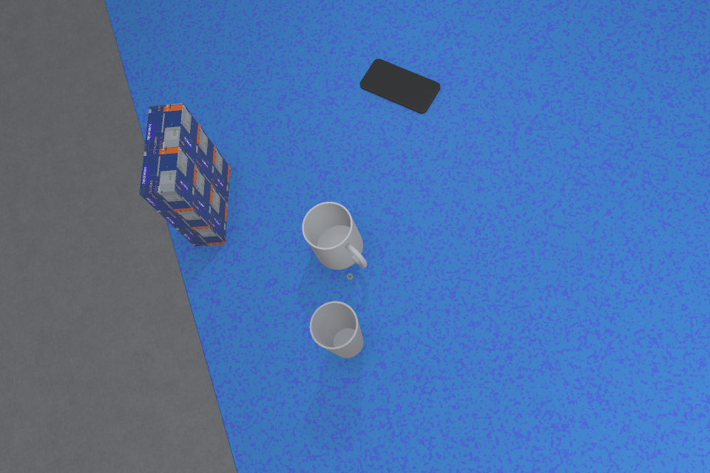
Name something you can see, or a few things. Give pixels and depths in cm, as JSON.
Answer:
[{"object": "box", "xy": [185, 175], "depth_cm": 124.7}, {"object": "cup", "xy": [336, 329], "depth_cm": 130.2}]

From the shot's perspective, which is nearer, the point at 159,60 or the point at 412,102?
the point at 412,102

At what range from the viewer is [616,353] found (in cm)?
122.1

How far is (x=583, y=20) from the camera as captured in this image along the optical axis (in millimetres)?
1449

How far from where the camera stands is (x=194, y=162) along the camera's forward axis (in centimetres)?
128.9

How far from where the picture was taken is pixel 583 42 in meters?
1.43

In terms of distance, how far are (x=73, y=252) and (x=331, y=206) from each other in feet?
4.94

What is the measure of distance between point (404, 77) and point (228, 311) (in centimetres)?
54.0

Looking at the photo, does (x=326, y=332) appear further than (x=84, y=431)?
No

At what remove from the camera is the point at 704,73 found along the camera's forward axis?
4.483ft

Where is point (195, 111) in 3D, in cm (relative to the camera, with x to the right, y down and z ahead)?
(-31.2, -24.5, 153.3)

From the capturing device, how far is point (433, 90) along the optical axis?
4.735ft

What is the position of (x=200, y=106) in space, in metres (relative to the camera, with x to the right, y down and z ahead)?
(-0.304, -0.256, 1.536)

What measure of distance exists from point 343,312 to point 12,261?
67.41 inches

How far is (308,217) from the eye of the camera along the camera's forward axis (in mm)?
1302

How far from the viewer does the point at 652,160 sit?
1.33m

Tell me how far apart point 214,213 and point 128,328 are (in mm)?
1168

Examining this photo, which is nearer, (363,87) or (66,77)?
(363,87)
